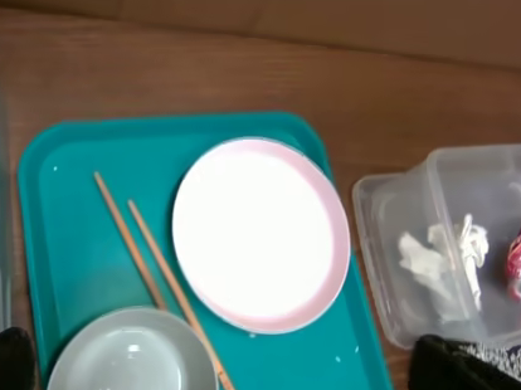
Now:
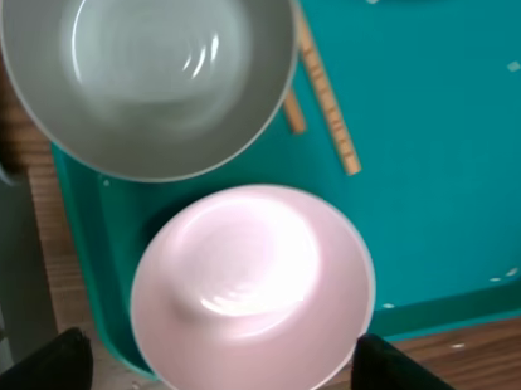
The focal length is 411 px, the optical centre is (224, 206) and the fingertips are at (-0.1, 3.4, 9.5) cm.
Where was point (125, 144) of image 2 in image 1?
out of view
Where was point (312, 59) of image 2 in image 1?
[223, 377]
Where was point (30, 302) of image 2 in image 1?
out of view
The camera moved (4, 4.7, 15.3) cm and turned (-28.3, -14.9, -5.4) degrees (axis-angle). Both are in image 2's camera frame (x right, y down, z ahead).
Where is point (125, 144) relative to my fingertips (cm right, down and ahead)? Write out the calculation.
Same point in image 1: out of view, so can't triangulate
Depth by eye ≈ 20.5 cm
Right of the camera = (x - centre x) · depth / focal length = (125 - 224) · 20.5 / 411 = -4.9 cm
Down from the camera = (y - centre y) · depth / focal length = (144 - 206) · 20.5 / 411 = -3.1 cm
Offset = (right, down, depth) - fingertips = (-4.9, -3.1, 20.5) - (-0.1, 3.4, 9.5) = (-4.8, -6.5, 11.0) cm
Is that point where the fingertips would close? no
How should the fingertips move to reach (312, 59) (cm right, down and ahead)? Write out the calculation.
Same point in image 1: (223, 377)
Lens distortion: small
With the camera's turn undone = (223, 377) rotated by (28.3, 14.9, 5.4) degrees = (324, 170)
Disparity in y = 170 - 59 = 111 px
Pixels from centre = 170 - 206 = -36 px
Depth = (focal length · move down - pixels from centre · move ahead) / disparity = (411 · 4.7 - (-36) · 15.3) / 111 = (1931.7 - (-550.8)) / 111 = 2482.5 / 111 = 22.4 cm
Right of the camera = (x - centre x) · depth / focal length = (312 - 224) · 22.4 / 411 = 4.8 cm
Down from the camera = (y - centre y) · depth / focal length = (59 - 206) · 22.4 / 411 = -8.0 cm
Offset = (right, down, depth) - fingertips = (4.8, -8.0, 22.4) - (-0.1, 3.4, 9.5) = (4.9, -11.4, 12.9) cm
Is that point where the fingertips would close? no
